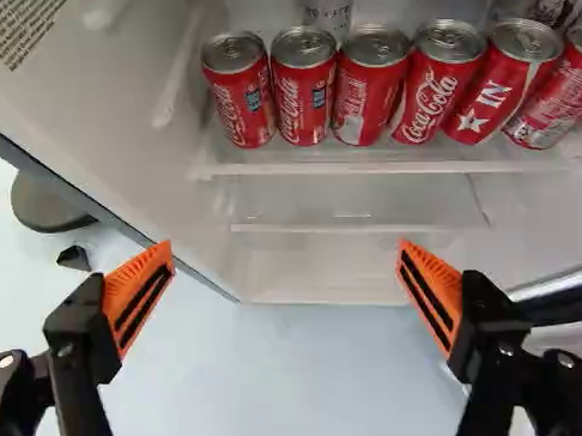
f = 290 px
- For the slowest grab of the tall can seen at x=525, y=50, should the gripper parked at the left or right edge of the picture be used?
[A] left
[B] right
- [A] left
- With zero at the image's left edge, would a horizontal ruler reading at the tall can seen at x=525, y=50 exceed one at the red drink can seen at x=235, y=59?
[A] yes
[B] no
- [A] yes
